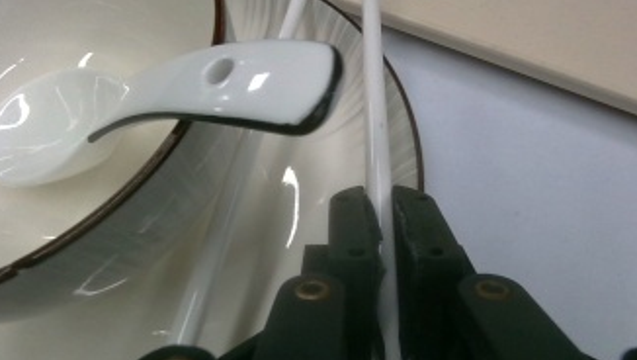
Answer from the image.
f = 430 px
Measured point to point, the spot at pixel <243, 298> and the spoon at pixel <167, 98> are 7.8 cm apart.
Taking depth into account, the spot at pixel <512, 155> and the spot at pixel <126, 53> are 14.0 cm apart.
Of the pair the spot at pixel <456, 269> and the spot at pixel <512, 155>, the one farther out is the spot at pixel <512, 155>.
